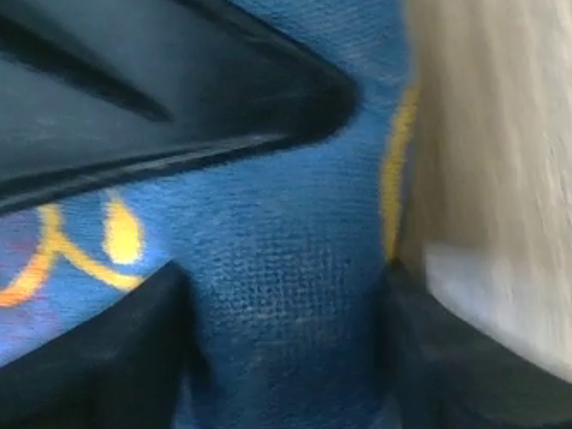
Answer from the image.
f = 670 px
the depth at the navy towel located at [284, 340] in cm?
12.6 centimetres
Give me the depth of point [243, 386]. Answer in cm.
12.8 centimetres
Depth estimate for point [273, 45], please. Answer in cm.
11.2 centimetres
Which sits in front relative to the camera, point [428, 193] or point [332, 354]?
point [332, 354]
Would you say point [280, 110] lies more than 17 centimetres from where the camera is? Yes or no?
no
Any idea how far the navy towel located at [284, 340] is from point [243, 386] in cm?
1.2 centimetres
